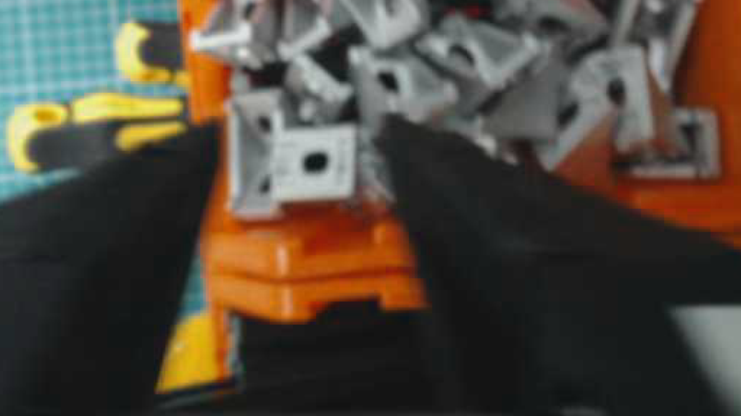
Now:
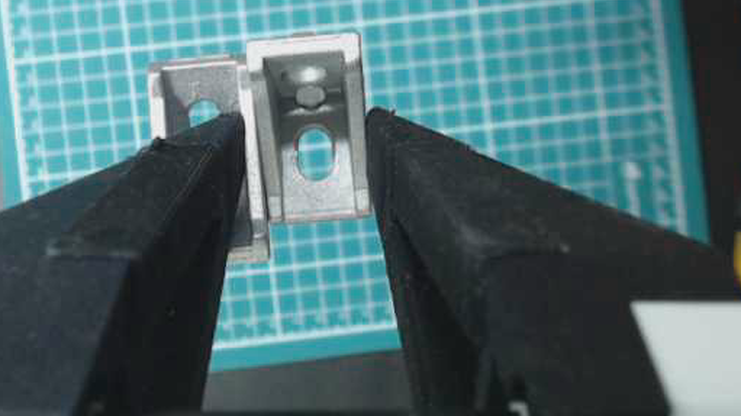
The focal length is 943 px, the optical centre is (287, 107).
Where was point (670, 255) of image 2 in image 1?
on the gripper
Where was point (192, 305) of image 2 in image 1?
on the gripper
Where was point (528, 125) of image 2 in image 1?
hidden
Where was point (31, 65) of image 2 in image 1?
out of view
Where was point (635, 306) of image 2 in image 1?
on the gripper
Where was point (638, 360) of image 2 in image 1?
on the gripper
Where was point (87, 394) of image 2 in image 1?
on the gripper
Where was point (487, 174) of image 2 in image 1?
on the gripper
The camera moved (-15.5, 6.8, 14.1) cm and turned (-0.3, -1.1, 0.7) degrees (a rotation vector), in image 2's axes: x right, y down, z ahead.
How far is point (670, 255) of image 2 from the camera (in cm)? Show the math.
Match in image 1: it moves with the camera, so can't triangulate
Depth by eye ≈ 9.0 cm
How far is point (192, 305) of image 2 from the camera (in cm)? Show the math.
Match in image 1: it moves with the camera, so can't triangulate
Depth by eye ≈ 12.1 cm
